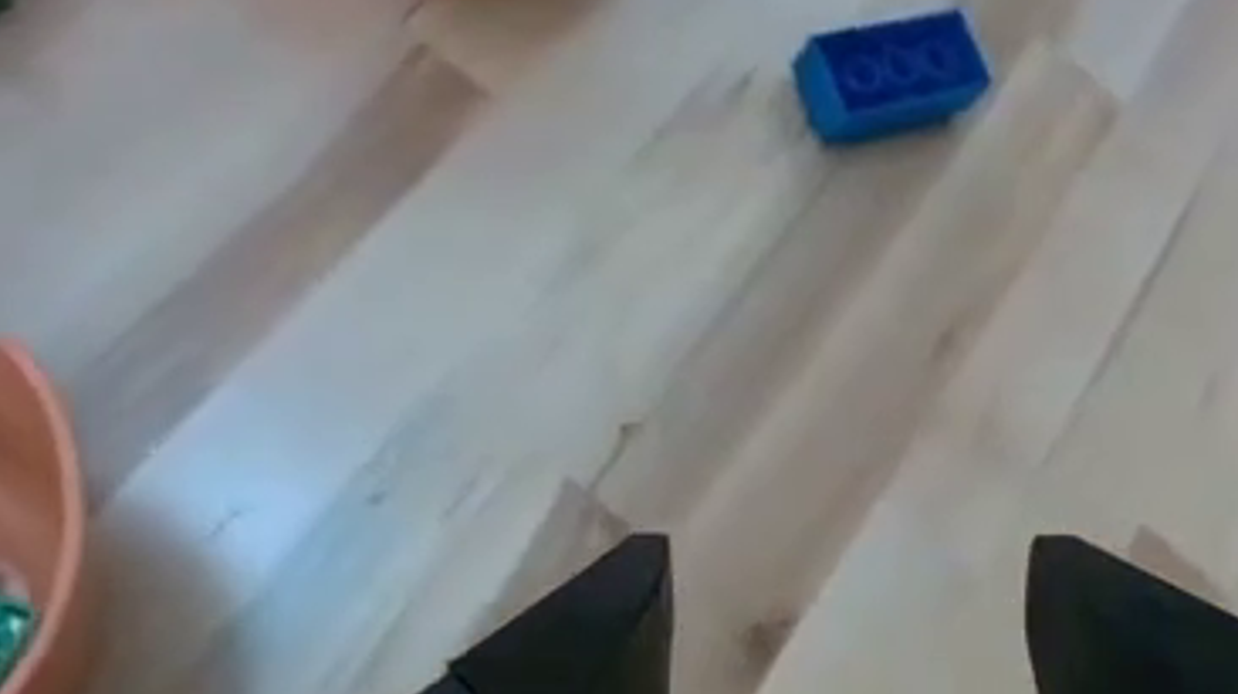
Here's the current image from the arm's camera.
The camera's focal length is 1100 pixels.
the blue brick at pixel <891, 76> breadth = 38 mm
